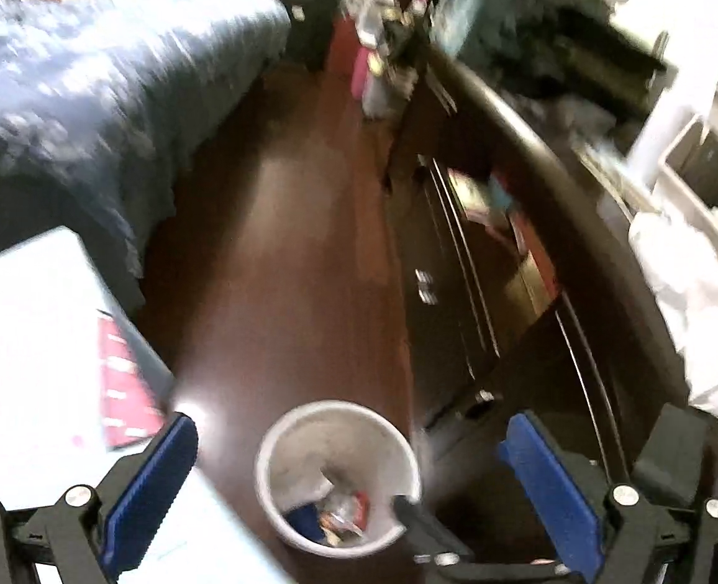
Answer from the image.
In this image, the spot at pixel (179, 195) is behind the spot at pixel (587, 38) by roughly 68.5 centimetres.
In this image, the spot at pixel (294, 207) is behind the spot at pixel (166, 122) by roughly 62.4 centimetres.
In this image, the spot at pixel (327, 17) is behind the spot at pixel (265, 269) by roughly 110.9 centimetres.
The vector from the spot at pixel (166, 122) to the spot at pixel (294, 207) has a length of 64.8 centimetres.
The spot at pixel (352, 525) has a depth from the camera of 57.1 centimetres.
